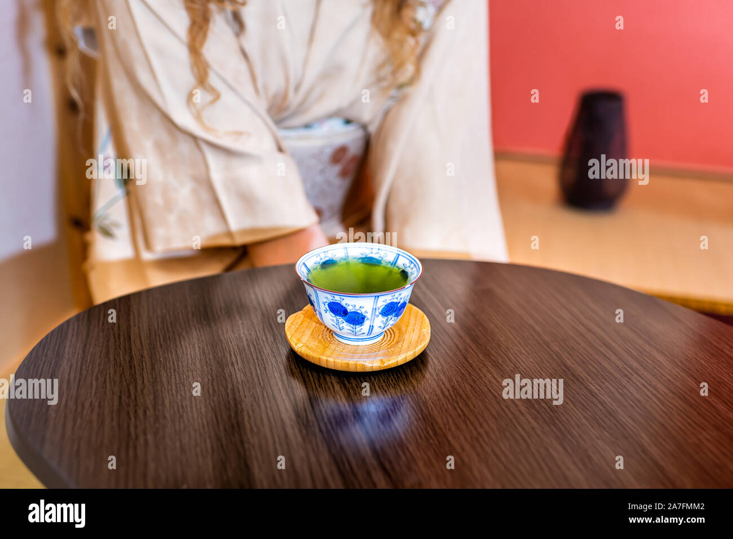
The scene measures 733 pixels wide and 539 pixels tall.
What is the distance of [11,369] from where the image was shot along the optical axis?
47.6 inches

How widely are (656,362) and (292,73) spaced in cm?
80

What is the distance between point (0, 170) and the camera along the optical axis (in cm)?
121

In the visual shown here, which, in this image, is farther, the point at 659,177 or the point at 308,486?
the point at 659,177

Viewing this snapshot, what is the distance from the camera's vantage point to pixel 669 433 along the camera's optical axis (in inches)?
19.2

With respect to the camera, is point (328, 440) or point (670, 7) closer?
point (328, 440)

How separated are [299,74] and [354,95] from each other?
0.40 feet

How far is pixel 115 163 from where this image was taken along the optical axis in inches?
45.0

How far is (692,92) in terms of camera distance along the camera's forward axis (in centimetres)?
142

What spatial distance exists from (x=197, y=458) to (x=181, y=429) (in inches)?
1.6

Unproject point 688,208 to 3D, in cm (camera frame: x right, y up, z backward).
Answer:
(88, 16, -158)

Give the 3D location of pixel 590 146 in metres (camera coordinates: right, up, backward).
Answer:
(0.62, 0.34, -1.60)

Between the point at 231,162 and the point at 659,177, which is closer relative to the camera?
the point at 231,162

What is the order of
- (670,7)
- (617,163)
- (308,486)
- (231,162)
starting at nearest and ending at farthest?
1. (308,486)
2. (231,162)
3. (670,7)
4. (617,163)

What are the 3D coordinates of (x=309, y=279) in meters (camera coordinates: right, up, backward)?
(-0.06, -0.01, -0.57)

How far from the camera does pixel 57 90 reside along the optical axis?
1.41 metres

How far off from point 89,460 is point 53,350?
0.19 m

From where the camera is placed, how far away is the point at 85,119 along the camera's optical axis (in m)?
1.49

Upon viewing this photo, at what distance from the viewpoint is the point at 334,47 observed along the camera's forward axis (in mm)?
1105

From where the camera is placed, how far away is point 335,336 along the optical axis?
58 centimetres

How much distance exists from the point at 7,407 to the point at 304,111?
2.66ft

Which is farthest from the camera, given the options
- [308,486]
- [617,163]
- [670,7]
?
[617,163]
